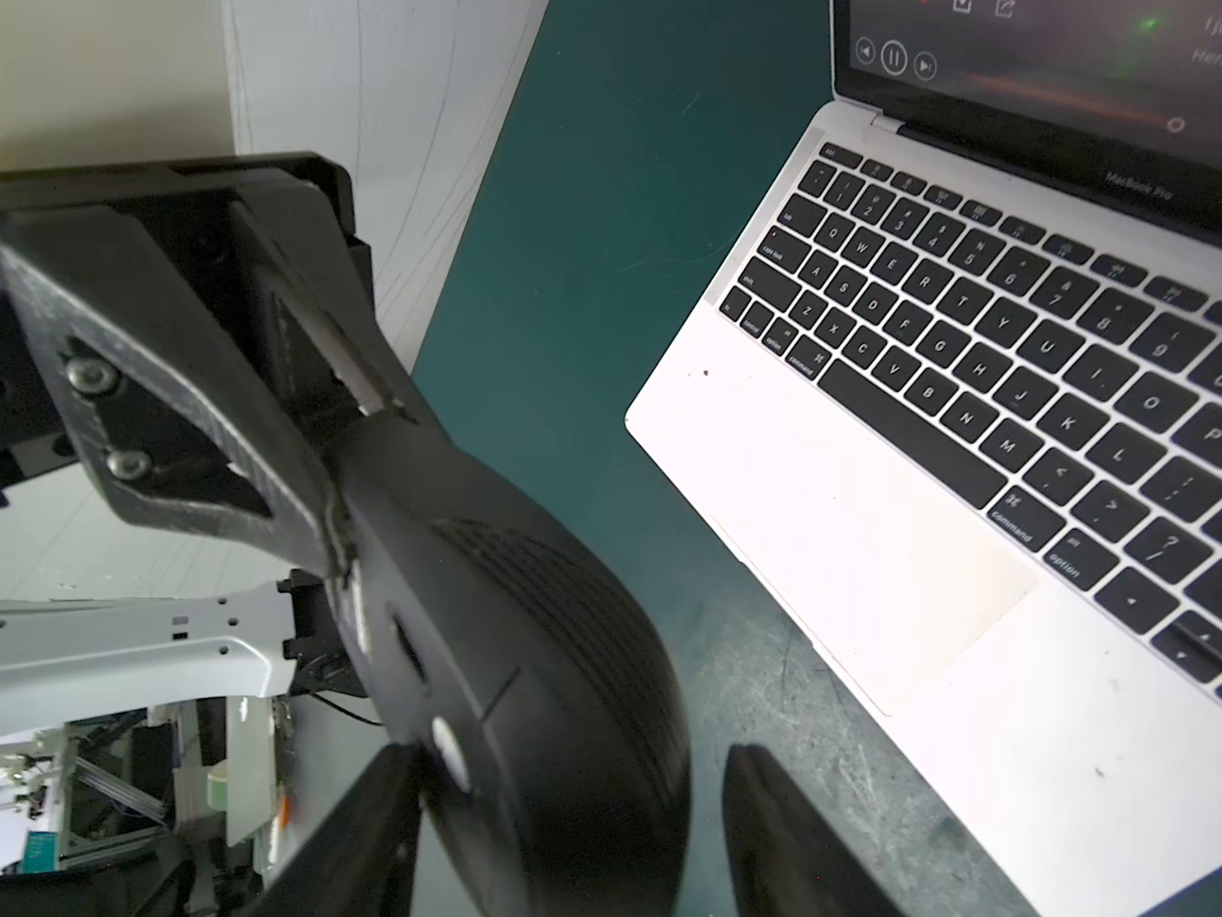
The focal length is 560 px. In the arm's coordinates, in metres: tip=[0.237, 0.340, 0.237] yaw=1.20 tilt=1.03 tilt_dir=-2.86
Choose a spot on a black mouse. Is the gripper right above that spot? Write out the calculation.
Black mouse: pixel (542, 667)
Going straight down, the gripper lands at: (561, 780)
Offset right in the image ≈ 0.022 m, ignoring height (the point only appears left of the landing spot because of the viewpoint)
Offset up in the image ≈ 0.018 m
Image right, in the arm's axes = (cos(yaw), sin(yaw)) = (cos(1.20), sin(1.20)) = (0.362, 0.932)
Image up, in the arm's axes = (-sin(yaw), cos(yaw)) = (-0.932, 0.362)
Move = offset right × image right + offset up × image up = 0.022 × (0.362, 0.932) + 0.018 × (-0.932, 0.362) = (-0.009, 0.027) m
Goal = tip + move = (0.237, 0.340) + (-0.009, 0.027) = (0.228, 0.367) m
Distance to move = √((-0.009)² + 0.027²) = 0.028 m
Lined up (within 0.02 m)? 0.028 ≥ 0.02, so no
